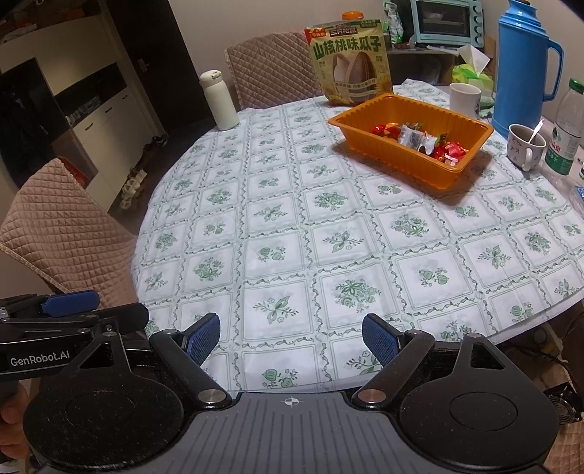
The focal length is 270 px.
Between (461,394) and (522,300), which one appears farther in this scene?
(522,300)

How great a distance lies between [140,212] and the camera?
200.1cm

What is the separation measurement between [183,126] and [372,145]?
3.238 m

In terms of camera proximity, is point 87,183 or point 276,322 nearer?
point 276,322

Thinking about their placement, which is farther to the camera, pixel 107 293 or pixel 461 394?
pixel 107 293

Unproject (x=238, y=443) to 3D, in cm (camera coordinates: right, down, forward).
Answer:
(-1.0, 3.7, 4.2)

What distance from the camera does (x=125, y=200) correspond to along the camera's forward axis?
6.811 feet

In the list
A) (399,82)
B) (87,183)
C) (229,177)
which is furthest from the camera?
(87,183)

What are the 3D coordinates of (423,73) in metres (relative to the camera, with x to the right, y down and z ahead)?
(0.765, -1.038, 1.190)

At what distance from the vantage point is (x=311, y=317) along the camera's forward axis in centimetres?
31.8

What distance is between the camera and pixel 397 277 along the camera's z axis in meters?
0.320

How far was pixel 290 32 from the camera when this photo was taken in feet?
3.315

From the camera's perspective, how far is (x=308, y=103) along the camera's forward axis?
736 millimetres

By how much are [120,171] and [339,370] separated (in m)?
2.757

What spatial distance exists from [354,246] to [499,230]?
0.757ft

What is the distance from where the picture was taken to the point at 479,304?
0.879 feet

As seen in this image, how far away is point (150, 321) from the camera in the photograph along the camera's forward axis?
364 mm

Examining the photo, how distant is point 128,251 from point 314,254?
974 millimetres

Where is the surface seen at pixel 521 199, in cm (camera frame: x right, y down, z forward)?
(39.9, -9.2, 34.0)

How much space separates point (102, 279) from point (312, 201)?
2.998ft

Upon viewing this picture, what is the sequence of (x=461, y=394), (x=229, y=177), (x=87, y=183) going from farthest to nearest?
(x=87, y=183) > (x=229, y=177) > (x=461, y=394)

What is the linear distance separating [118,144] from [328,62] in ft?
8.202

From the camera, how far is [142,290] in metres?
0.409
